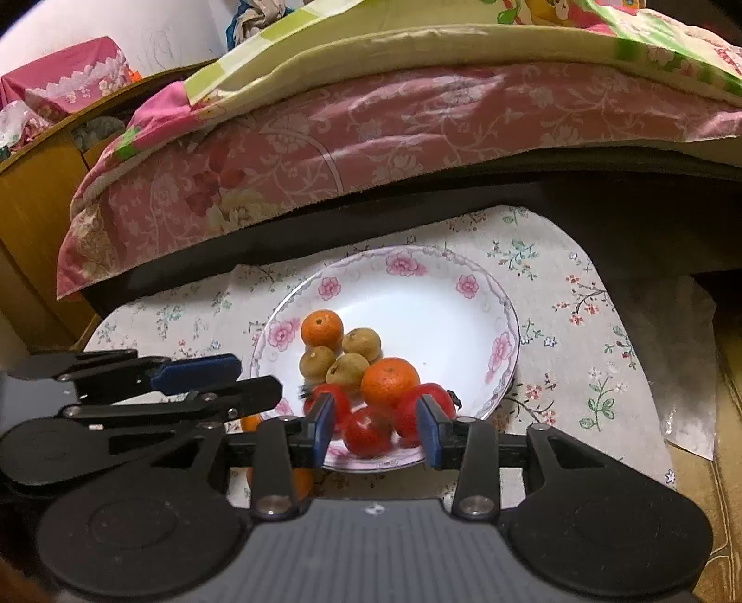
With an aperture of 0.01 m, is the gripper too narrow for the red tomato near x=367, y=436?
Answer:
Yes
For reaching the white plate near x=441, y=315, does the red tomato near x=367, y=436 go up or down in the picture?
Answer:
up
In this wrist-camera image, is the red tomato near x=367, y=436 closer to the camera than the white plate near x=441, y=315 or farther from it?
Answer:
closer
